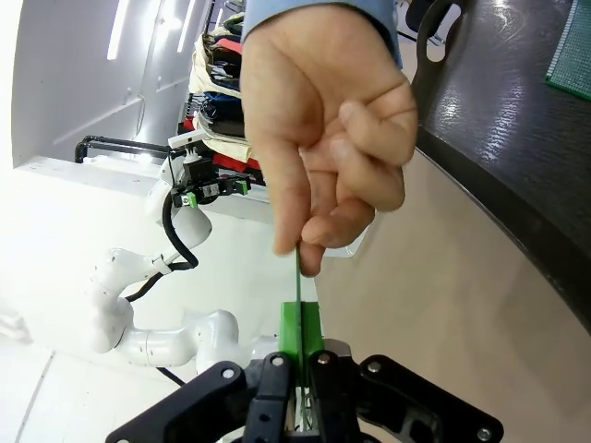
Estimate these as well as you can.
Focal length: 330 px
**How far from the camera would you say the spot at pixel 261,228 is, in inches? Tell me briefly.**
The spot at pixel 261,228 has a depth from the camera of 74.6 inches.

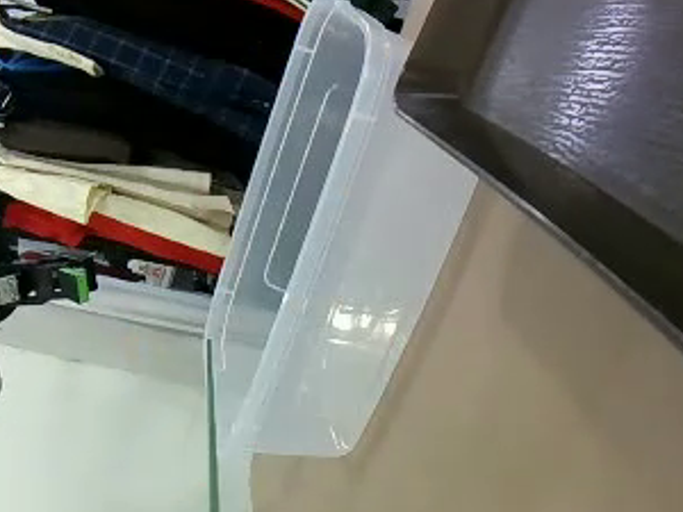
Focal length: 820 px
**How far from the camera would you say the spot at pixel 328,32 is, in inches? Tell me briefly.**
The spot at pixel 328,32 has a depth from the camera of 23.5 inches.

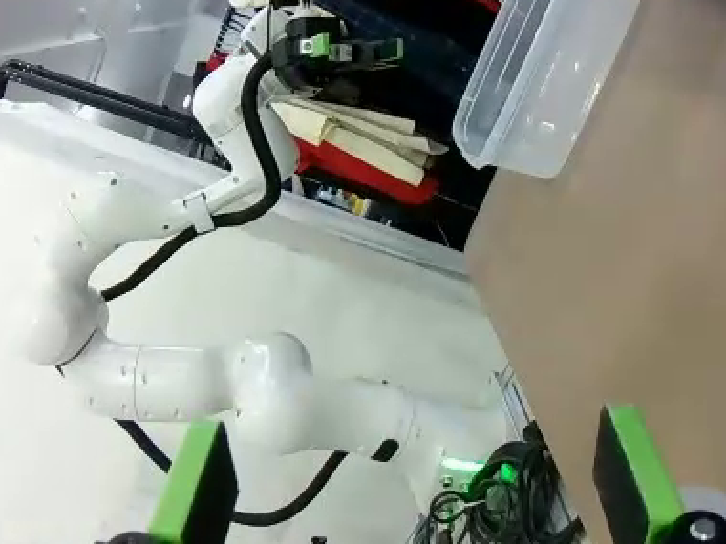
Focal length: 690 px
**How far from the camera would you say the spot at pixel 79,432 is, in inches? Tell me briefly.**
The spot at pixel 79,432 has a depth from the camera of 86.9 inches.

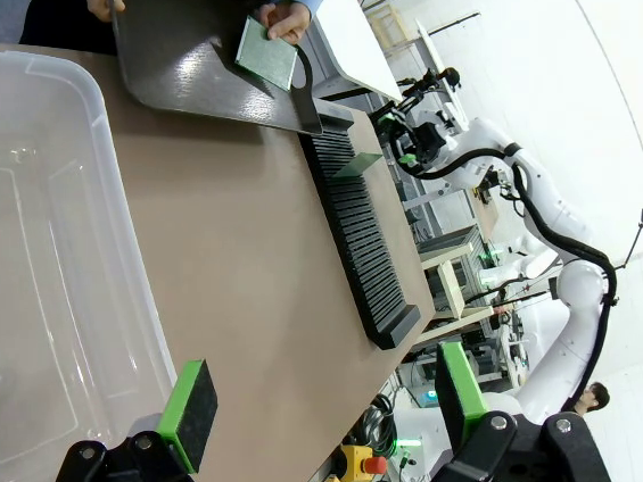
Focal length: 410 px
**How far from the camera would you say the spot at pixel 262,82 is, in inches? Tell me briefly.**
The spot at pixel 262,82 has a depth from the camera of 24.0 inches.

